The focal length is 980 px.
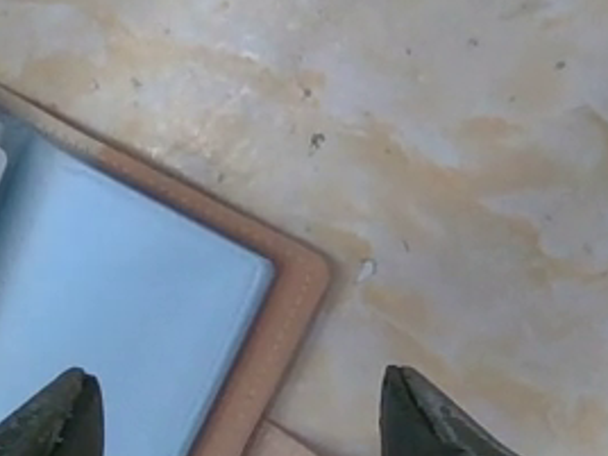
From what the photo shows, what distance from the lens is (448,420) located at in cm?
11.9

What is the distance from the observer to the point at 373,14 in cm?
20.9

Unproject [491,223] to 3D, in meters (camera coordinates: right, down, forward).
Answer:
(0.040, -0.001, 0.211)

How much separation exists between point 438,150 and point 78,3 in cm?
8.7

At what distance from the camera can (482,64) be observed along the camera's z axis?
20.7 centimetres

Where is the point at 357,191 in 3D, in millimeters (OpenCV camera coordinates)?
(11, -8, 215)

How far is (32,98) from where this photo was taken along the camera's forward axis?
226 mm

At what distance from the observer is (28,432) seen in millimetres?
111

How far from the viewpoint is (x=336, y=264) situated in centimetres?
21.9

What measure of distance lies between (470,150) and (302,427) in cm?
7.3

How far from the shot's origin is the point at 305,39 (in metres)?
0.213

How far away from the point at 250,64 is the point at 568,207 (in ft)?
0.244

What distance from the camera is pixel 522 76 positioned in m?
0.205

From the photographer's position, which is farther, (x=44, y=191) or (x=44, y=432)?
(x=44, y=191)

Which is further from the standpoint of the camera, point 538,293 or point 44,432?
point 538,293

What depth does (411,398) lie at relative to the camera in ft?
0.420

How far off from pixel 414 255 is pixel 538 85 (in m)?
0.044

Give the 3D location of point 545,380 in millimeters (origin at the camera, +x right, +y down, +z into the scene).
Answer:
(52, 33, 213)

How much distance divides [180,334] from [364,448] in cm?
5.0

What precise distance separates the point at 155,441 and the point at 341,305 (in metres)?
0.052
